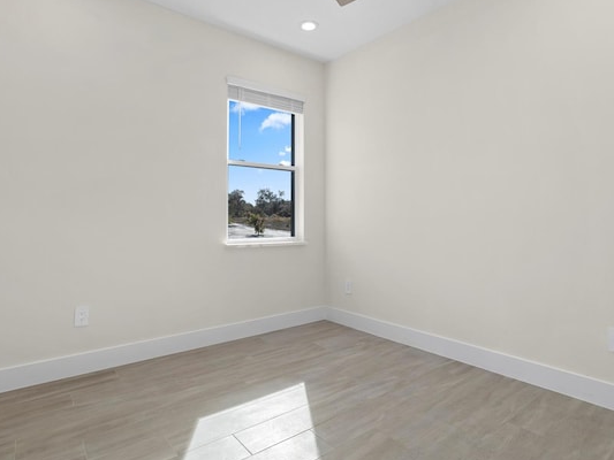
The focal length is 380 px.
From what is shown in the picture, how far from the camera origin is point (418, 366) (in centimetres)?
268

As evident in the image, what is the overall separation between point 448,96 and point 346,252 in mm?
1637

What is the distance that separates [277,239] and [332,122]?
1.31 meters

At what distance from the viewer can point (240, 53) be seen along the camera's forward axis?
10.8 feet

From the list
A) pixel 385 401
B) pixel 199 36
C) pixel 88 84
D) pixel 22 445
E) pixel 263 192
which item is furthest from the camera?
pixel 263 192

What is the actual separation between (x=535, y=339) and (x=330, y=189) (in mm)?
2198

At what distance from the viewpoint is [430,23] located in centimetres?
298

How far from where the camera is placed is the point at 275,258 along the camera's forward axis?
3.56m

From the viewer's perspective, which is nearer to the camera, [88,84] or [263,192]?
[88,84]

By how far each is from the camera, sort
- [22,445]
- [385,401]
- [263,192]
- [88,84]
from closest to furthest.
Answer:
[22,445] → [385,401] → [88,84] → [263,192]

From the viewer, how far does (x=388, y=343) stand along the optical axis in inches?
125

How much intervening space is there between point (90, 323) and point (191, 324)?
733 mm

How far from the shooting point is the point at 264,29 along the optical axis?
3.19 meters

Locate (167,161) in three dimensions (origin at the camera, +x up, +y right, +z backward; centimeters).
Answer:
(52, -106, -288)

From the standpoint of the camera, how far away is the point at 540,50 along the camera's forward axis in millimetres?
2376

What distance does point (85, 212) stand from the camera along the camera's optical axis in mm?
2525

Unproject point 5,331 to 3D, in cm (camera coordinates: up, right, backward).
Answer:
(-61, -181, -226)

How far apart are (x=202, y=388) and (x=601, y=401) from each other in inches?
89.0

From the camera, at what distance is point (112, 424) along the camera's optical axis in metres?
1.88

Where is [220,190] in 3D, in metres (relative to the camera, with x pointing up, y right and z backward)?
(0.33, -0.72, -3.17)

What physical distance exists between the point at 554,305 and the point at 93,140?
312cm

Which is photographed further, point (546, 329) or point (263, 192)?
point (263, 192)

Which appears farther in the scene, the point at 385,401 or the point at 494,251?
the point at 494,251
